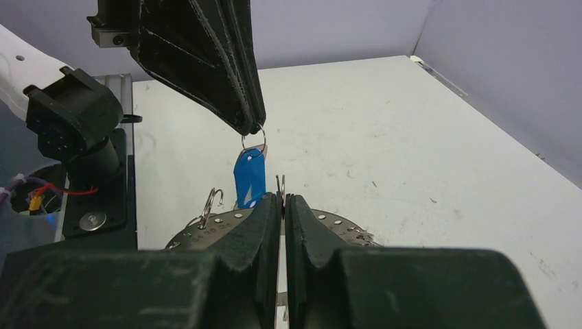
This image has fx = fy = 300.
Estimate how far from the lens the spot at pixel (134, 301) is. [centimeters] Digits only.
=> 3.1
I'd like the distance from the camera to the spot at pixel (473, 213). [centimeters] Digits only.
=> 44.7
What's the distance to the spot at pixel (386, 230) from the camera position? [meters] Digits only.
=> 0.410
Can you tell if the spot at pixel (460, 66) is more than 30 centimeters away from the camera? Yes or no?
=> yes
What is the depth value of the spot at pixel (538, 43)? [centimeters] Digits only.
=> 57.1
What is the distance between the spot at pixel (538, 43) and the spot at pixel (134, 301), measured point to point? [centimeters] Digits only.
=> 77.7
